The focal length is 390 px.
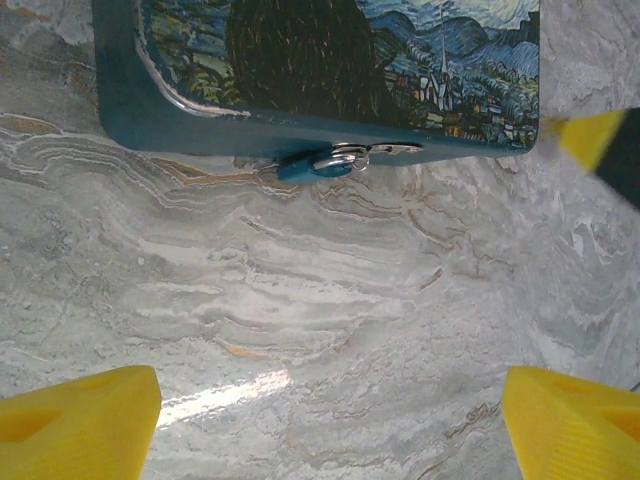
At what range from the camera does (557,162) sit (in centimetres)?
36.3

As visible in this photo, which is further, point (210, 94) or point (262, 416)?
point (262, 416)

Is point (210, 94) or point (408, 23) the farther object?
point (408, 23)

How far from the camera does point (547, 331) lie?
14.29 inches

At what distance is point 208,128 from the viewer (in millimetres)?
103

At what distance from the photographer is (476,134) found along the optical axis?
0.493 feet

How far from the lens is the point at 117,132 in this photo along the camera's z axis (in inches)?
5.26

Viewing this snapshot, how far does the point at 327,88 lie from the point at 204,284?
98 millimetres

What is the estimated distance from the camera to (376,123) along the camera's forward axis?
0.118 meters

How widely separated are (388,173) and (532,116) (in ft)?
0.259

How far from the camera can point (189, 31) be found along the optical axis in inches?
3.30

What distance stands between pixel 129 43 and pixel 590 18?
0.477 m

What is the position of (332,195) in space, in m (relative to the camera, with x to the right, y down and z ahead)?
(0.004, -0.023, 0.204)

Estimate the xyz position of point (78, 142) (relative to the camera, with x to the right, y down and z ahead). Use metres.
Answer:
(-0.086, -0.034, 0.135)

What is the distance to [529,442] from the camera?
8.3 centimetres

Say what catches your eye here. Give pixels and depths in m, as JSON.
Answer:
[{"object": "padlock", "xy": [315, 165], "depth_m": 0.163}, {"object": "box", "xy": [301, 51], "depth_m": 0.101}, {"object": "desk", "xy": [330, 301], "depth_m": 0.206}]

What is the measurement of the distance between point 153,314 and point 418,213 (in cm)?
16.3
